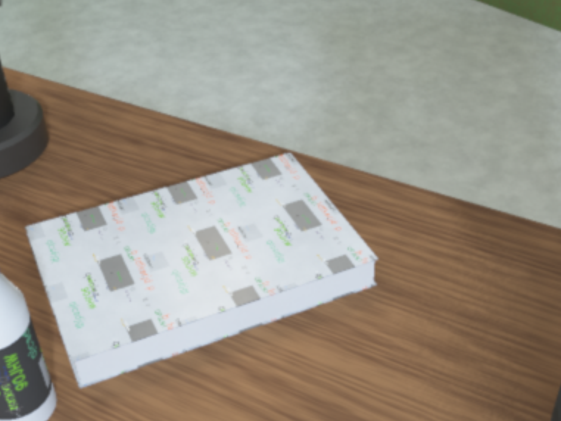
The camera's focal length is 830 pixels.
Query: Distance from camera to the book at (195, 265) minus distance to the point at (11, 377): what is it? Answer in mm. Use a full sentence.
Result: Along the optical axis, the book at (195, 265) is offset behind the point at (11, 377) by 112 millimeters.
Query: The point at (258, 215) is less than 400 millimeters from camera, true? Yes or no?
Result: no
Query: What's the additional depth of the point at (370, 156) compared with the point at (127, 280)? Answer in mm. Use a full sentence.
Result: The point at (370, 156) is more remote from the camera than the point at (127, 280) by 1684 millimeters.
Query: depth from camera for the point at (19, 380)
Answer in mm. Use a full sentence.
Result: From the viewpoint of this photo, the point at (19, 380) is 505 millimeters away.
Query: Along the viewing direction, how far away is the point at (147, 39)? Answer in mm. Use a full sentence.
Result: In camera coordinates, the point at (147, 39) has a depth of 2886 millimeters.
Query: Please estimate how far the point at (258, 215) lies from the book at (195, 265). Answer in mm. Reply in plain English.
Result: Straight-line distance, the point at (258, 215) to the book at (195, 265): 74 millimeters.
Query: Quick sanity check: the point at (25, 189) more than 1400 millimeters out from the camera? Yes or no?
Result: no
